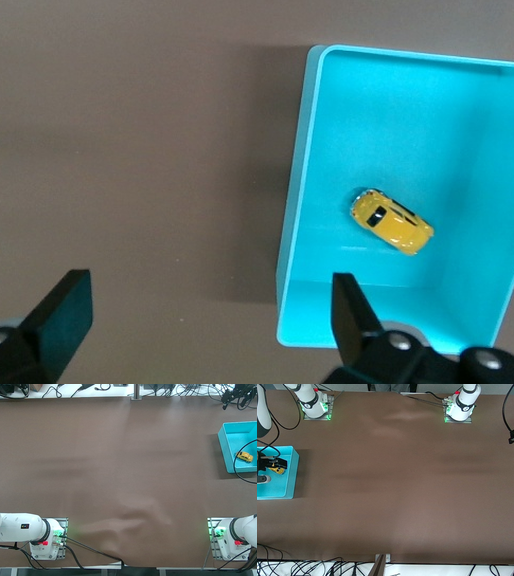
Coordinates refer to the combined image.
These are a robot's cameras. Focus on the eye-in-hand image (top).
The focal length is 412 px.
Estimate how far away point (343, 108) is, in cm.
46.8
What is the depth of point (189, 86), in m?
0.45
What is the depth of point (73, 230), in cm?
49.8
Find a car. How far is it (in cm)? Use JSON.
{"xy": [390, 222], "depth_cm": 47.5}
